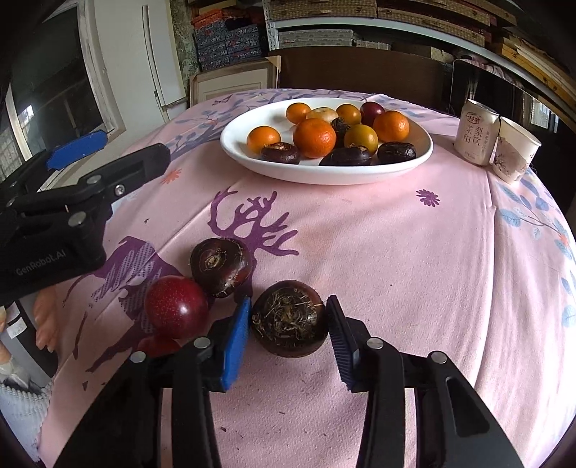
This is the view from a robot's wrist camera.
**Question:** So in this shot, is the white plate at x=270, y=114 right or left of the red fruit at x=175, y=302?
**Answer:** Right

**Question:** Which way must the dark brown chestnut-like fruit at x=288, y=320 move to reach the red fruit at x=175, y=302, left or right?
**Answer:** Left

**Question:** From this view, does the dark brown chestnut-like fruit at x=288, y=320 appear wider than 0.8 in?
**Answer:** Yep

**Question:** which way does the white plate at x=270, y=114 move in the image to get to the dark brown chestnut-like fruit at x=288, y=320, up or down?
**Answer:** Down

